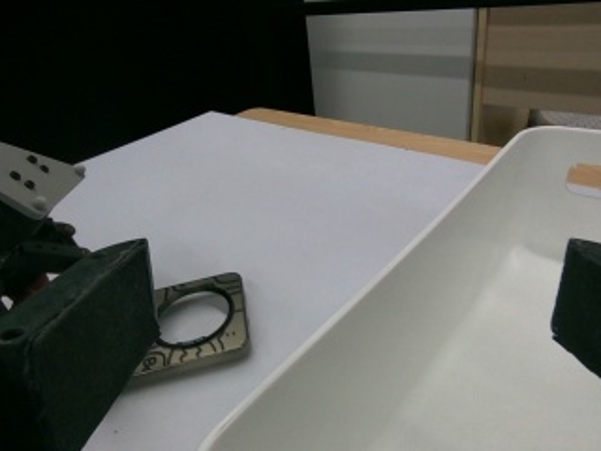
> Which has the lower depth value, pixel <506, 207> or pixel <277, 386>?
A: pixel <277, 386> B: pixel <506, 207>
A
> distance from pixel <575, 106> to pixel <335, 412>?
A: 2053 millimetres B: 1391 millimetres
B
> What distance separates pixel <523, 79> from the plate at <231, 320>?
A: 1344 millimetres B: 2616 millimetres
A
